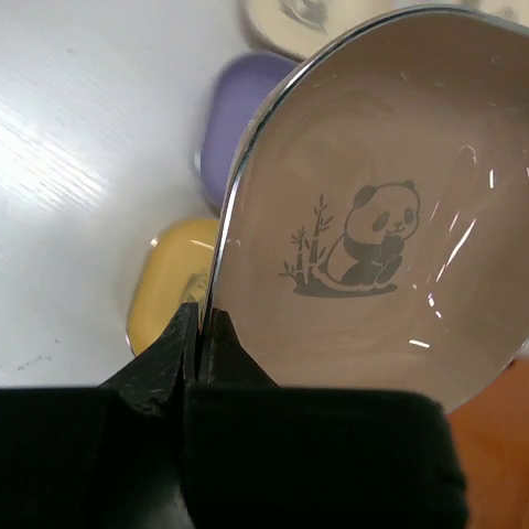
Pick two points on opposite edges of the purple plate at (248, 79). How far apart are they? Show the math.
True span ≈ 11.9 cm
Edge pixels: (200, 178), (267, 53)
Apparent span = √((267 − 200)² + (178 − 53)²) = 142 px
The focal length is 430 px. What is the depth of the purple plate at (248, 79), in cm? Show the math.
Depth = focal length × true span ÷ apparent span = 430 × 11.9 ÷ 142 = 36.0 cm
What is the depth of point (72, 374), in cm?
37.3
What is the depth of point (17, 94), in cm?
33.2
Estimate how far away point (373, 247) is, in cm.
17.4
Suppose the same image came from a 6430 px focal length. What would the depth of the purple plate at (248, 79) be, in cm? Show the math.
Depth = focal length × true span ÷ apparent span = 6430 × 11.9 ÷ 142 = 538.9 cm
